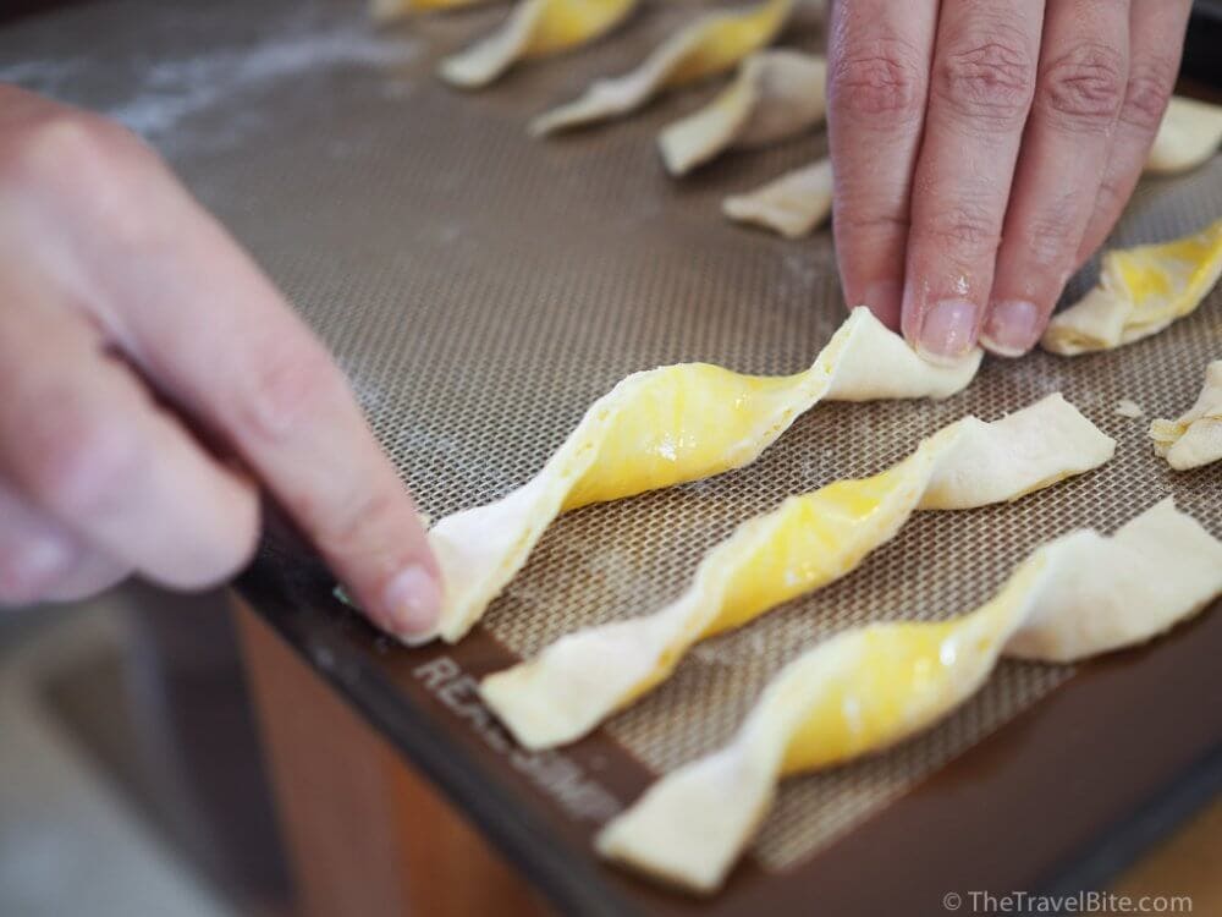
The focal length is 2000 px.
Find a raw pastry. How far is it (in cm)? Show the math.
Location: (788, 561)
Endpoints: (500, 718), (1077, 415)
Span in the image = √((1077 − 500)² + (718 − 415)²) = 652 px
Actual span ≈ 11.5 cm
Depth = focal length × actual span / span in the image = 2000 × 11.5 / 652 = 35.3 cm
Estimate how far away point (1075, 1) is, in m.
0.42
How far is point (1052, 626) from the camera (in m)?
0.34
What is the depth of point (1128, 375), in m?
0.42
